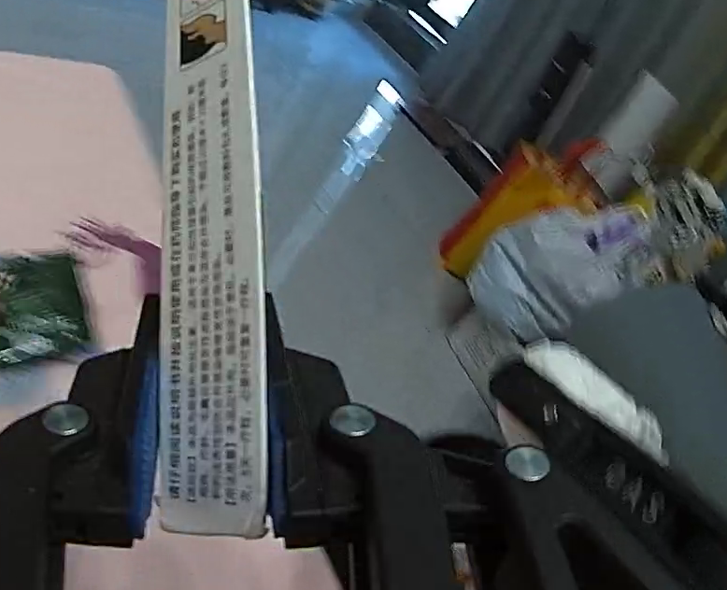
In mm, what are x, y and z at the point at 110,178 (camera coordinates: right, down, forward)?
(-194, -87, 406)

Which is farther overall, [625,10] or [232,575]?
[625,10]

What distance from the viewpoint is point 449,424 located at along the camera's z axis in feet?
3.630

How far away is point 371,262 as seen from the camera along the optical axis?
131.2 cm

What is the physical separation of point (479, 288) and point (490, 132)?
1.255 meters

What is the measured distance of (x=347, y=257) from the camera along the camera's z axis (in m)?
1.275

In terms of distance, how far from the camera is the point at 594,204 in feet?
4.718

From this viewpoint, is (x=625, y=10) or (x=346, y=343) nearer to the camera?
(x=346, y=343)

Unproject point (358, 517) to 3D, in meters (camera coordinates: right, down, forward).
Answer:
(0.001, 0.029, 0.071)

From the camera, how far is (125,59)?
1.311m

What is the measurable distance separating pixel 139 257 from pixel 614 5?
2019 millimetres

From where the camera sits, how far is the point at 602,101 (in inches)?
73.88

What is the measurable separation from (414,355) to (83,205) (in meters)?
0.885

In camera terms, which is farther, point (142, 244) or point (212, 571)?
point (142, 244)

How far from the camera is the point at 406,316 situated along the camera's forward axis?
1.258 meters

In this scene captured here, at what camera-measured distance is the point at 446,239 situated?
59.62 inches

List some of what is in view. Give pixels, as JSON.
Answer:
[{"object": "flat white carton", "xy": [209, 128]}]

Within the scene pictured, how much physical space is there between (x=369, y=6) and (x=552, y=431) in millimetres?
2897
